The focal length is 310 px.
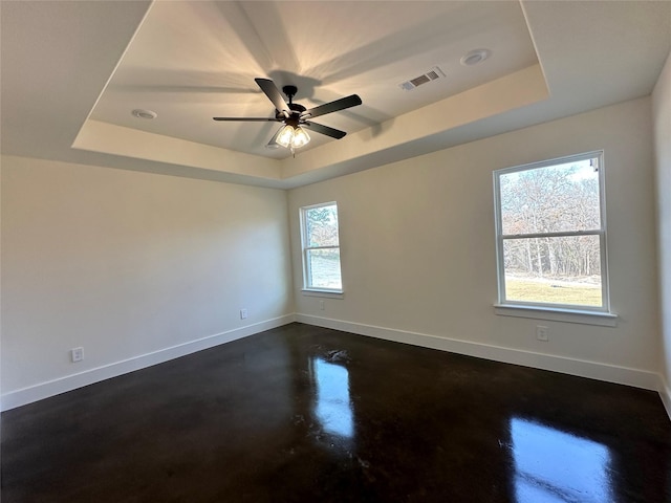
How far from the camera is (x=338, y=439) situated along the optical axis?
218 centimetres

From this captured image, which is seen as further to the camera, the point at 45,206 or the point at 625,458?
the point at 45,206

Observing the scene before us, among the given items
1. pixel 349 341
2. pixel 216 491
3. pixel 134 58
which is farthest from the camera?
pixel 349 341

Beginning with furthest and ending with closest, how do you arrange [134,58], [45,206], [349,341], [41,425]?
[349,341]
[45,206]
[41,425]
[134,58]

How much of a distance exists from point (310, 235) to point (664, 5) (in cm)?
457

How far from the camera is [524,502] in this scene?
1587 millimetres

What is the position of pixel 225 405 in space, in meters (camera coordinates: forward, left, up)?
(2.79, 1.00, -1.40)

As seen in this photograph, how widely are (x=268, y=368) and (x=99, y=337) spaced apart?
77.2 inches

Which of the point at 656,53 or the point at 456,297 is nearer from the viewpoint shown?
the point at 656,53

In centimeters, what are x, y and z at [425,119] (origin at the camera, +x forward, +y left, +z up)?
(321, -94, 138)

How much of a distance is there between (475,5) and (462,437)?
278 cm

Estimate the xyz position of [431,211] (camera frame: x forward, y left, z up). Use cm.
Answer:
(384, -120, 51)

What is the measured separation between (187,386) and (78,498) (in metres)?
1.43

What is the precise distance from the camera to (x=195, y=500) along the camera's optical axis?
1728 mm

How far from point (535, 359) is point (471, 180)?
2020 mm

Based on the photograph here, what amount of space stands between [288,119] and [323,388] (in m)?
2.48

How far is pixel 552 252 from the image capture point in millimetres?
3070

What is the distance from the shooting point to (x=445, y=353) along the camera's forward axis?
12.2 ft

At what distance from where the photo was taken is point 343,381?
10.2 ft

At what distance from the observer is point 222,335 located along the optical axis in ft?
15.1

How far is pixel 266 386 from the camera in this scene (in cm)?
311

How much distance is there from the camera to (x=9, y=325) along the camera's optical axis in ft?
9.79

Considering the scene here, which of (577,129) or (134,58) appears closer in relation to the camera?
(134,58)
